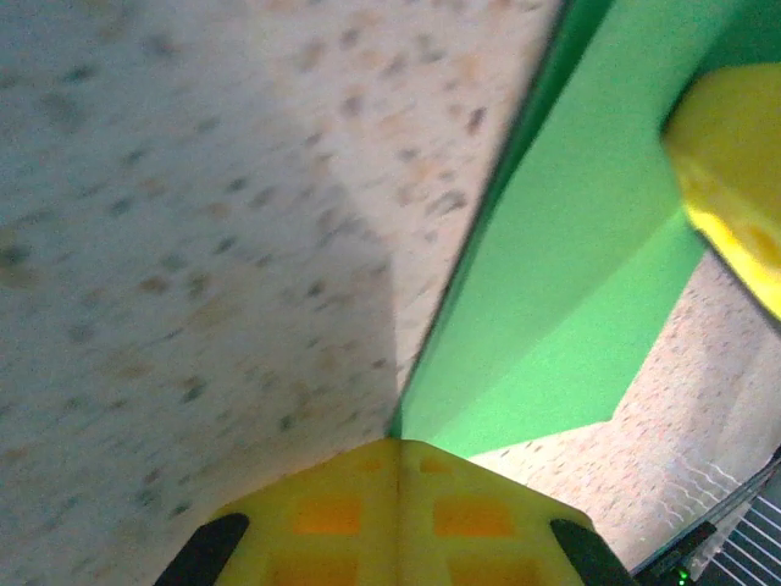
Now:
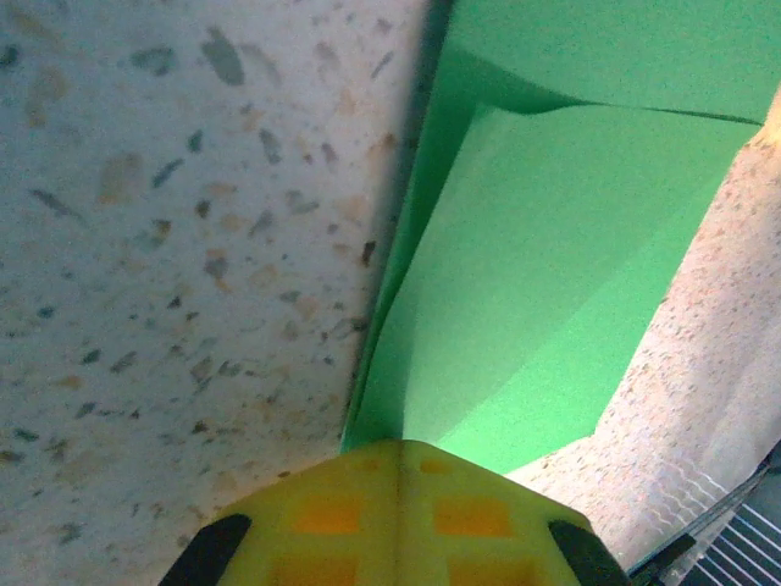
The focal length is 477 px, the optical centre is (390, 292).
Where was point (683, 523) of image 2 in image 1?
[694, 515]
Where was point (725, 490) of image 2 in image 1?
[738, 481]
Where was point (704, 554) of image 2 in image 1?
[721, 549]
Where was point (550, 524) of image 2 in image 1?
on the gripper
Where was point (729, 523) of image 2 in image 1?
[744, 516]
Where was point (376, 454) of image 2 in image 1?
on the gripper
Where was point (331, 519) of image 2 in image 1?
on the gripper
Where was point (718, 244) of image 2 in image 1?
hidden
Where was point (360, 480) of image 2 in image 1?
on the gripper
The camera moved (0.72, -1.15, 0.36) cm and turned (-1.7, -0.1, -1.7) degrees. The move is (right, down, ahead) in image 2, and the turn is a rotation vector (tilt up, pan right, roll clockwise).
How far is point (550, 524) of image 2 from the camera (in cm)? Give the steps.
Match in image 1: it moves with the camera, so can't triangulate
Estimated depth ≈ 6.1 cm
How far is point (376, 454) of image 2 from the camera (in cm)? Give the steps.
Match in image 1: it moves with the camera, so can't triangulate
Estimated depth ≈ 8.0 cm
